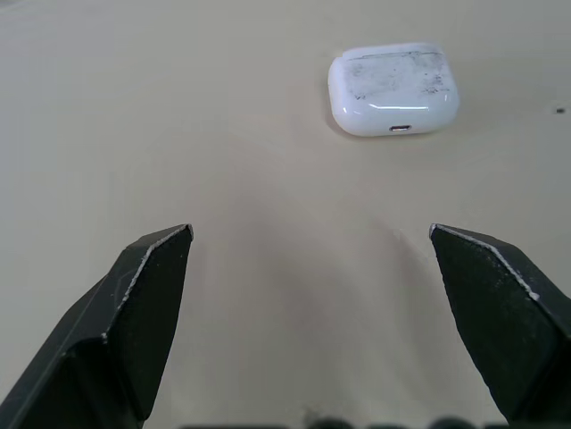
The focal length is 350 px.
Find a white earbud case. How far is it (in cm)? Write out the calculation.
Position in the image: (391, 89)
Opposite edges: (329, 95), (455, 84)
Span in the image = √((455 - 329)² + (95 - 84)²) = 126 px
Real span ≈ 5.0 cm
Depth = focal length × real span / span in the image = 350 × 5.0 / 126 = 13.9 cm
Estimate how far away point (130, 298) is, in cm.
6.3
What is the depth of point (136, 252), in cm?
7.2
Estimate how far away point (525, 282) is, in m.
0.064
